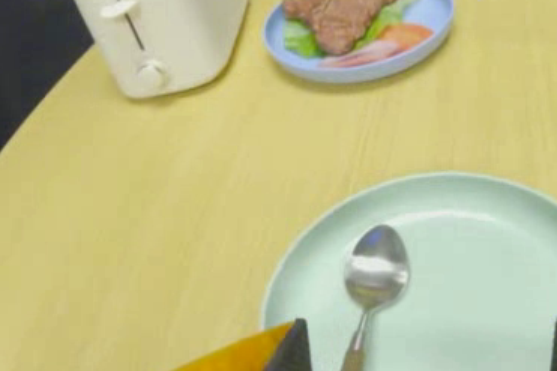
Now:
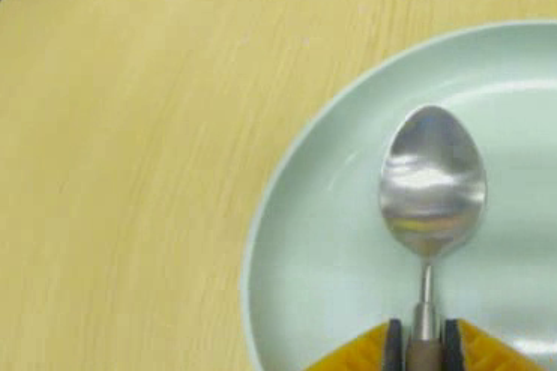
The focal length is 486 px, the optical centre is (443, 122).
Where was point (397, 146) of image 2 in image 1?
[356, 249]
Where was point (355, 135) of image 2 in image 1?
[329, 245]
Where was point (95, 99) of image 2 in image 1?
[146, 197]
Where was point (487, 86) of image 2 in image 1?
[420, 213]
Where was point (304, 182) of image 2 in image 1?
[298, 269]
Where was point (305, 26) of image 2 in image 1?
[302, 162]
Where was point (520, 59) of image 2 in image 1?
[438, 198]
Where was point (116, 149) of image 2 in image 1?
[166, 236]
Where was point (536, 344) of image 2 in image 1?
[430, 370]
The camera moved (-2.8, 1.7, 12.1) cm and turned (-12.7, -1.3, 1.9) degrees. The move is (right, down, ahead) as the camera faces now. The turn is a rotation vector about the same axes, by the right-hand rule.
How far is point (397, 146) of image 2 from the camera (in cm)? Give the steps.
Match in image 1: (356, 249)
Lens distortion: too large to triangulate
Depth: about 17.9 cm
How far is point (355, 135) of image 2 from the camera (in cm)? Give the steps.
Match in image 1: (329, 245)
Lens distortion: too large to triangulate
Depth: about 18.3 cm
